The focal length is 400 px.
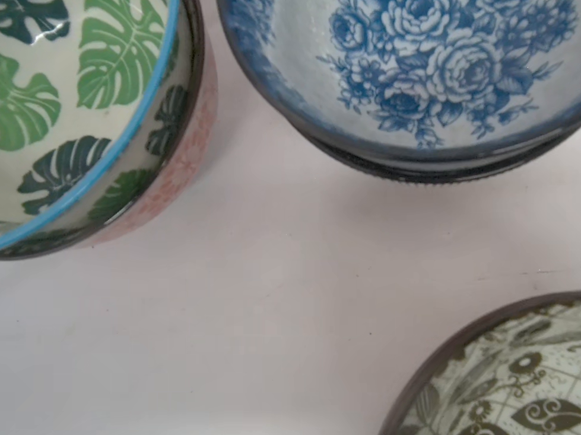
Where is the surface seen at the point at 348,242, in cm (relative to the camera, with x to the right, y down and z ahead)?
(2.4, 0.9, 16.0)

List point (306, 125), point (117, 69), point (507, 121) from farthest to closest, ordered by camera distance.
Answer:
point (117, 69), point (507, 121), point (306, 125)

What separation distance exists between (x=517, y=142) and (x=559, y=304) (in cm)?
3.6

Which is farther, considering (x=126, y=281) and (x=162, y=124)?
(x=126, y=281)

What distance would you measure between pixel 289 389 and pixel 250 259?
0.05 m

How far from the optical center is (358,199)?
162 millimetres

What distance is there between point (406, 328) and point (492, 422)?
45 mm

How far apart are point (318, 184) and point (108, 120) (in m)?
0.08

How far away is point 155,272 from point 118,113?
6.0cm

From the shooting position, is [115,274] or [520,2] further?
[115,274]

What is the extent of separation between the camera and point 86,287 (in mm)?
189

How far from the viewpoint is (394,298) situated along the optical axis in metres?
0.15

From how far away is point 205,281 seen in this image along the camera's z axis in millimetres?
174

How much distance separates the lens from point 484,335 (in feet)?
0.27

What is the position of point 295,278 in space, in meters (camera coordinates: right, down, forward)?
(0.003, 0.023, 0.163)

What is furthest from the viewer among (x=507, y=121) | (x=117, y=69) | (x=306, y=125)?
(x=117, y=69)

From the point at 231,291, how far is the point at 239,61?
0.303 feet

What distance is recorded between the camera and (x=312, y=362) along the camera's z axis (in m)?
0.15

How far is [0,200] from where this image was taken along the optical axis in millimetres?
162

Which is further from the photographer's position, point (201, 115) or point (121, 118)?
point (121, 118)

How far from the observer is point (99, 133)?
0.570 ft

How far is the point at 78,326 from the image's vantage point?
0.19m

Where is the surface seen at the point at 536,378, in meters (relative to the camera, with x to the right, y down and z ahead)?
(0.072, 0.044, 0.103)
